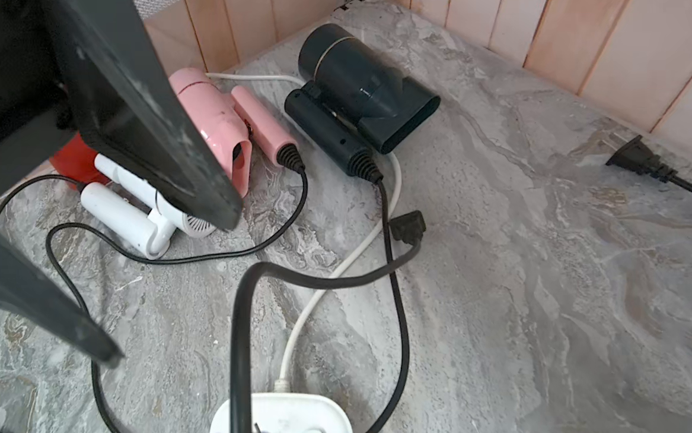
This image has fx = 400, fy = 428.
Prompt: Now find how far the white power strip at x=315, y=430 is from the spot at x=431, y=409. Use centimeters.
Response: 9

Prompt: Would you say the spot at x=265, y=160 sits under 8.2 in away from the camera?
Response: Nope.

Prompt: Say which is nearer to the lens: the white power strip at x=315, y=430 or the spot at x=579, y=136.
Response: white power strip at x=315, y=430

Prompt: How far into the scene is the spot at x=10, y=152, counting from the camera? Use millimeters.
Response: 97

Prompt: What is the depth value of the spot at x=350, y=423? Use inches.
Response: 10

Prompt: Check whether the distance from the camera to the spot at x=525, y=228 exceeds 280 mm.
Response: Yep.

